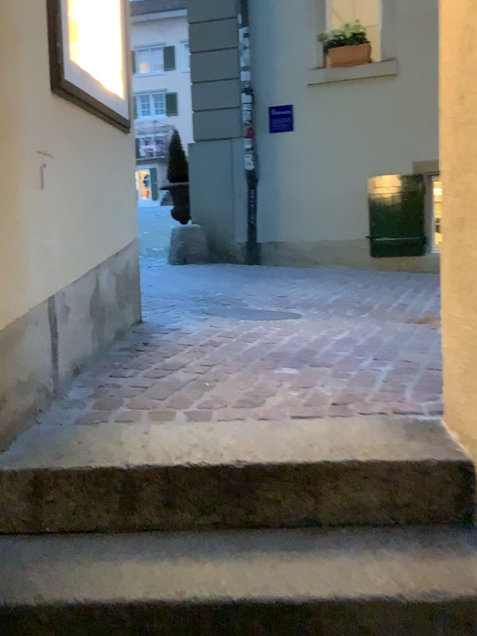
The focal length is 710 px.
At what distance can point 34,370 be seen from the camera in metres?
2.25

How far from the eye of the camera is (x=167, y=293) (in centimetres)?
467

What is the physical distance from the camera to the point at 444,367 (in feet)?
6.49

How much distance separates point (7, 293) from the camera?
205 centimetres

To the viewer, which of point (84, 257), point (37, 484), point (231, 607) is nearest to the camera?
point (231, 607)

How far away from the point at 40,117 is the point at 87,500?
126 cm

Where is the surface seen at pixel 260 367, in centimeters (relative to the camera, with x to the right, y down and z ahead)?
(9, 19, 274)

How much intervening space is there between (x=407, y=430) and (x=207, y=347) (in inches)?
50.0

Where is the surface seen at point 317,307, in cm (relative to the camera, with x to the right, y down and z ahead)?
(48, -7, 433)

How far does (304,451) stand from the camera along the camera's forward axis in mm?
1899

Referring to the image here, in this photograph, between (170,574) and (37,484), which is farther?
(37,484)

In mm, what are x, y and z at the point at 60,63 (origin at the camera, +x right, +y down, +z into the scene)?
(-639, -913, 2500)

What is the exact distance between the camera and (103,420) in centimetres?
219

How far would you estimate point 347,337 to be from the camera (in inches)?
129

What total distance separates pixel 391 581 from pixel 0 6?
1.81 meters

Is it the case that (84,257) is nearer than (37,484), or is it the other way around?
(37,484)

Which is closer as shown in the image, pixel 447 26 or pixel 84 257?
pixel 447 26

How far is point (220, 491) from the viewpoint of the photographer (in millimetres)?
1851

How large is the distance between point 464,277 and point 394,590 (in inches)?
29.0

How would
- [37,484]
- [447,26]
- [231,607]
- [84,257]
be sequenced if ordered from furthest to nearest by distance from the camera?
[84,257]
[37,484]
[447,26]
[231,607]

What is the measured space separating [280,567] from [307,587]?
9 centimetres

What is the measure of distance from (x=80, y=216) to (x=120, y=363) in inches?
23.9

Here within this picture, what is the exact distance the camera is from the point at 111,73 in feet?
11.1
